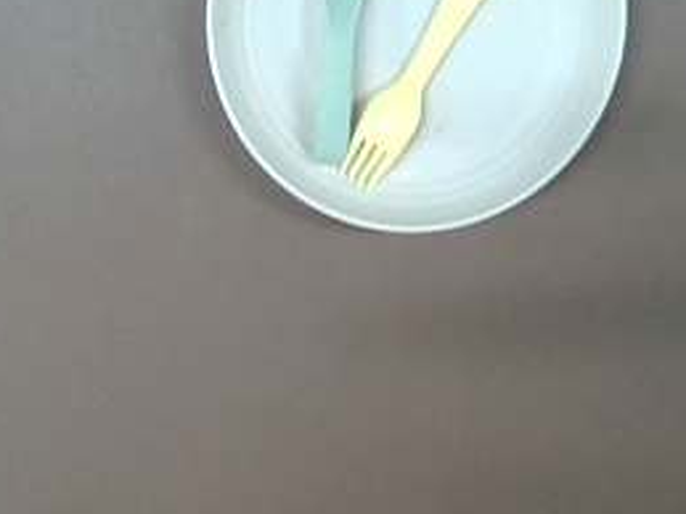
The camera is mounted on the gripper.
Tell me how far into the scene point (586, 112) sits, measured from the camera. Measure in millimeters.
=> 513 mm.
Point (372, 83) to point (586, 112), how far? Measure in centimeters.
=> 10.7 cm.
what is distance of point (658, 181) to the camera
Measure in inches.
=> 20.9 in.
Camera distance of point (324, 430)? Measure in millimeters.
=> 550 mm.
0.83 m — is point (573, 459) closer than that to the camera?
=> Yep.
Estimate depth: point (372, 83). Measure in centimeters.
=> 52.0 cm.
